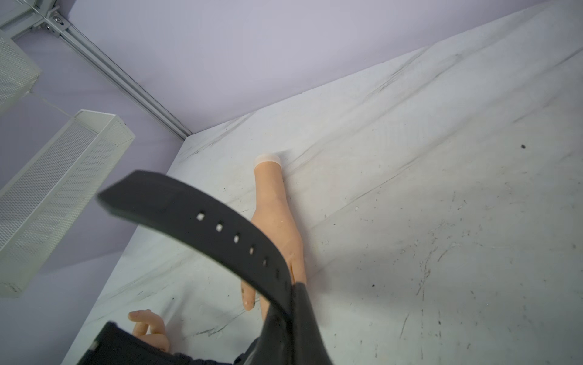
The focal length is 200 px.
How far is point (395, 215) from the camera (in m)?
0.232
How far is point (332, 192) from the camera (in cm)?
29.1
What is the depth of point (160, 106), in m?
0.647
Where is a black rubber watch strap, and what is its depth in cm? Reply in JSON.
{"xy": [150, 199], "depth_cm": 6.1}
